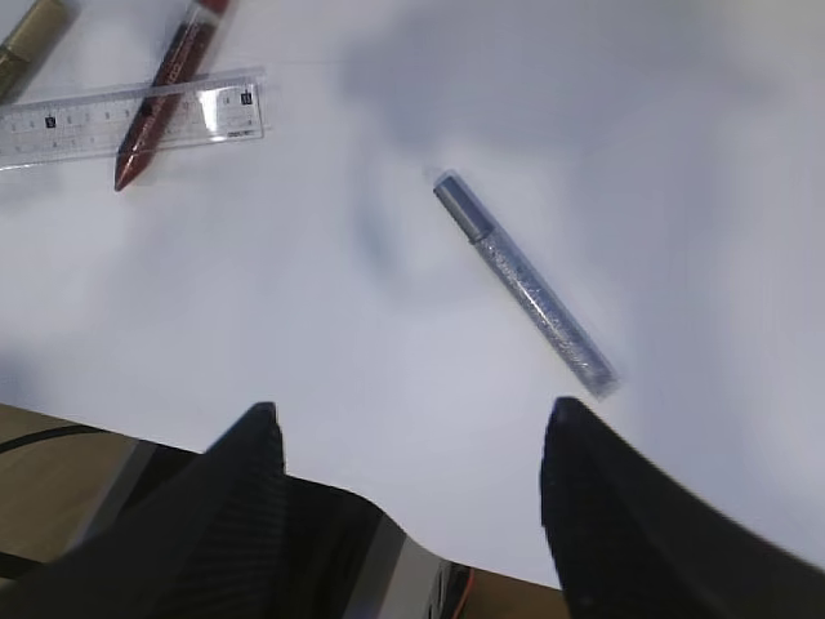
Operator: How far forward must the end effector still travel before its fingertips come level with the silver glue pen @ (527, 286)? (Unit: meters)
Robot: 0.170
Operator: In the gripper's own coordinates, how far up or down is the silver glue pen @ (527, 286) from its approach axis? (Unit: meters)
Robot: down by 0.050
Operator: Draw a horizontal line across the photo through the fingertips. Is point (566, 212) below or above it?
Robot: above
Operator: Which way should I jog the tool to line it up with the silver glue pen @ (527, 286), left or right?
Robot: right
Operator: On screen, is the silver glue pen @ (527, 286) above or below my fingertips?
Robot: above
